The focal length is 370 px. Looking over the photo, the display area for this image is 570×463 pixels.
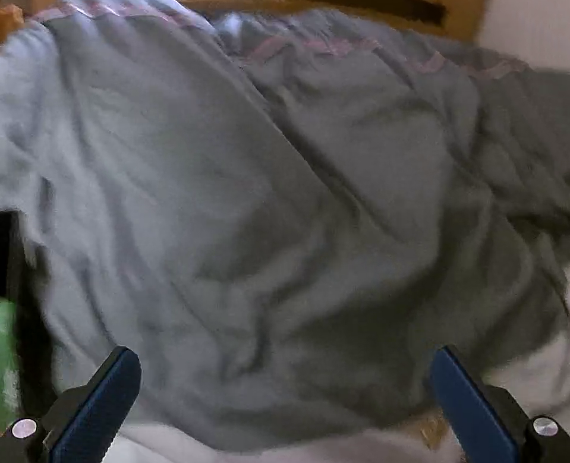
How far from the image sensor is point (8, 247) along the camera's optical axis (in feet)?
0.616

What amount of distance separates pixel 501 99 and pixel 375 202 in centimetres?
49.5

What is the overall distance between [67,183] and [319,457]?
0.278 meters

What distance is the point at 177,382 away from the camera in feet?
0.601

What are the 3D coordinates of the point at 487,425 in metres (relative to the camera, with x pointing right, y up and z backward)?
(0.049, -0.046, -0.069)

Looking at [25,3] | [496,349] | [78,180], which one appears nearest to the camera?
[496,349]

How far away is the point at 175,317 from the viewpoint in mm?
214

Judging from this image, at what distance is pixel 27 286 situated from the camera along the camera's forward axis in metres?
0.184

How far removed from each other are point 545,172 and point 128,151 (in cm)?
49.7

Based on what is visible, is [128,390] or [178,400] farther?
[178,400]

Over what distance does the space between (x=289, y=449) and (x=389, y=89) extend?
12.81 inches

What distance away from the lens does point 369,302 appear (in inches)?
8.83

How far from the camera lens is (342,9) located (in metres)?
0.817

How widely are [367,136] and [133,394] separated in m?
0.276

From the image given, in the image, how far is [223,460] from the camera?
0.157 metres

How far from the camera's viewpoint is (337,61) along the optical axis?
0.467m

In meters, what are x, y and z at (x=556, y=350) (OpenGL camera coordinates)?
(0.181, -0.076, -0.185)

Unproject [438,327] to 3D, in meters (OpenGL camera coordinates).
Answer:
(0.103, -0.064, -0.226)

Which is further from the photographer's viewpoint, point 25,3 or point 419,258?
point 25,3

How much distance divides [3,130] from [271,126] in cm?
25.9

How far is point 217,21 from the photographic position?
59.9 cm

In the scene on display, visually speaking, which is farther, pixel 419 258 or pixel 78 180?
pixel 78 180

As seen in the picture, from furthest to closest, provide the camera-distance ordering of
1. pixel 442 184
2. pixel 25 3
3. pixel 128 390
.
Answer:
1. pixel 25 3
2. pixel 442 184
3. pixel 128 390
